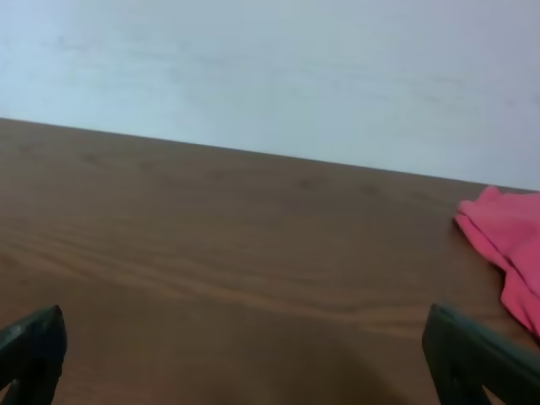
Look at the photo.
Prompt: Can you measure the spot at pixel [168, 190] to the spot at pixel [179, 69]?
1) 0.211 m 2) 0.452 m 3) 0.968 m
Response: 1

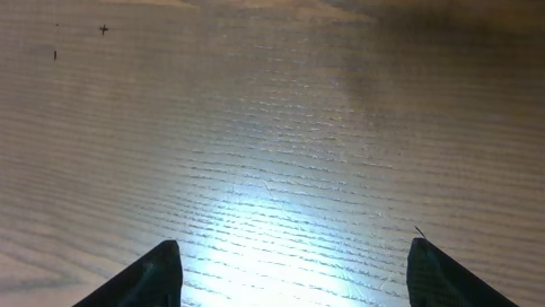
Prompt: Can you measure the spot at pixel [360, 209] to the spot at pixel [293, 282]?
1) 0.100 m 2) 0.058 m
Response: 2

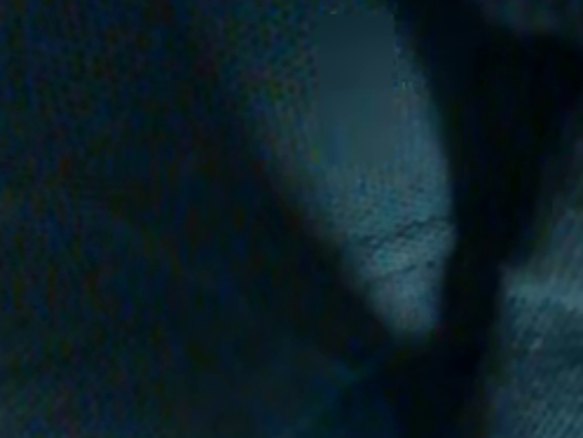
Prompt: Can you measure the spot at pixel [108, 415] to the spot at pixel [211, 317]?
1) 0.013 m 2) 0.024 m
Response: 1

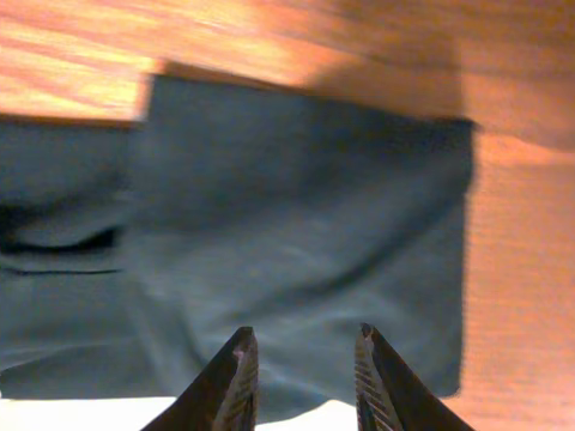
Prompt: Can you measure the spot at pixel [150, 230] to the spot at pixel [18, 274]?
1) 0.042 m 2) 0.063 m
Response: 2

